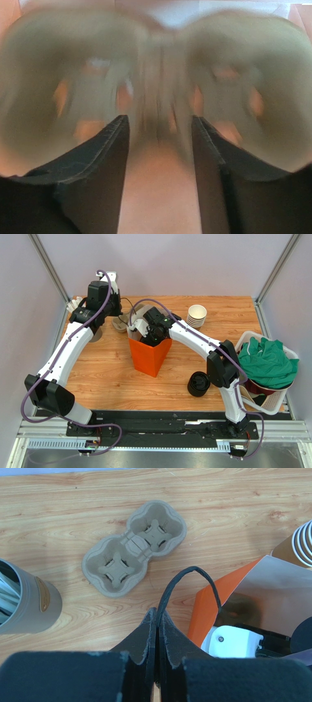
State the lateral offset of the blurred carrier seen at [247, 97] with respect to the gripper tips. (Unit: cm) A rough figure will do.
6 cm right.
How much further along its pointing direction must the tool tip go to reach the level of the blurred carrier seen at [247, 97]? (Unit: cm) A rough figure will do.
2 cm.
